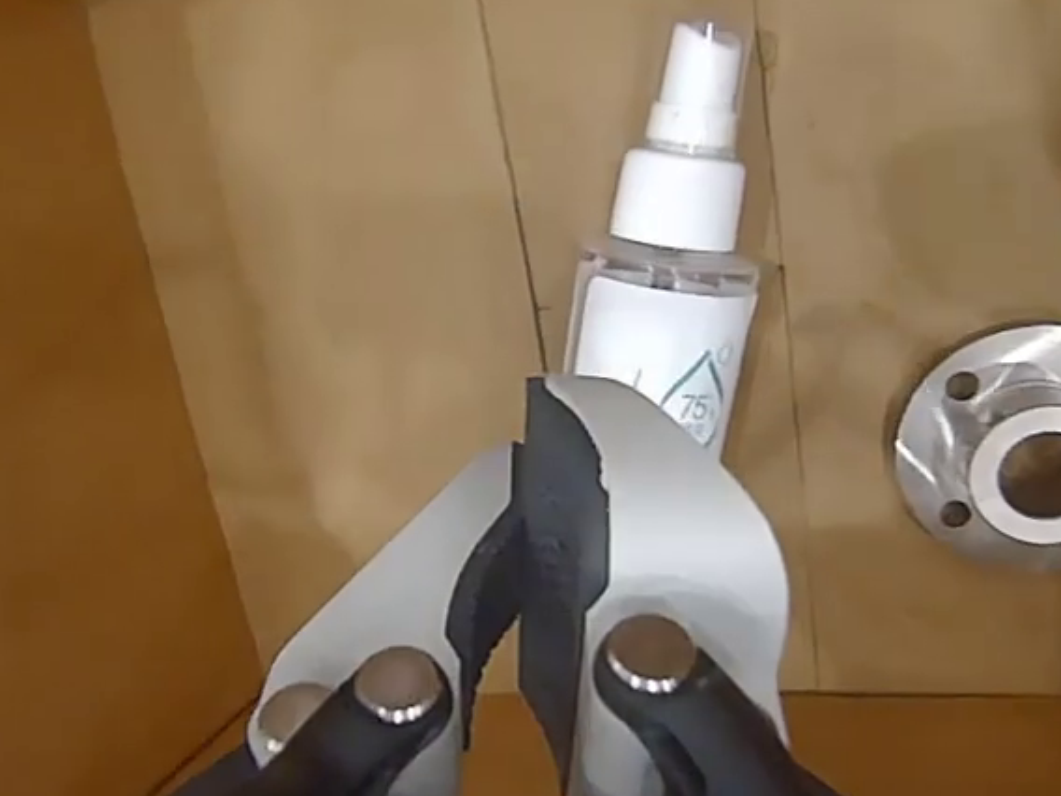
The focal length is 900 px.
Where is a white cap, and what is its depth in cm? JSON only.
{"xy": [680, 191], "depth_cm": 17.6}
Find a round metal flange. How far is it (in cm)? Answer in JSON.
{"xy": [1037, 443], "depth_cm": 19.1}
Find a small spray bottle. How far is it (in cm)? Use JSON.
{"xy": [664, 294], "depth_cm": 17.8}
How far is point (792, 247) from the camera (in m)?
0.203
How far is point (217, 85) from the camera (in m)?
0.241
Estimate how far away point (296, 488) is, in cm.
27.5
